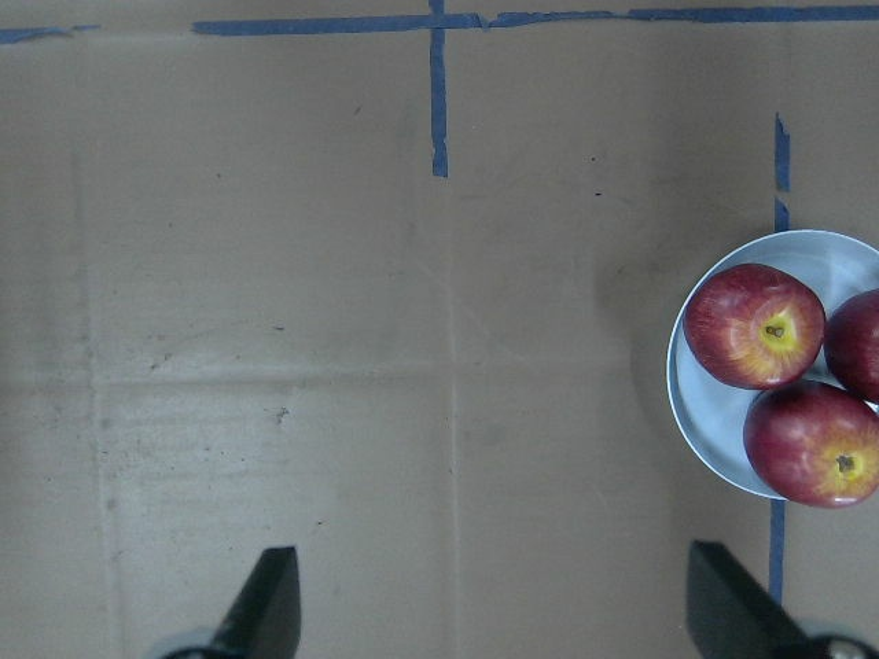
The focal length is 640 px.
If I draw an arrow from the gripper to the apple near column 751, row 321, does it point left or right? Answer in JSON.

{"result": "right"}

To extend this photo's scene beyond the apple, continuing away from the gripper, should I add canvas on the right or left edge? Answer in JSON.

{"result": "right"}

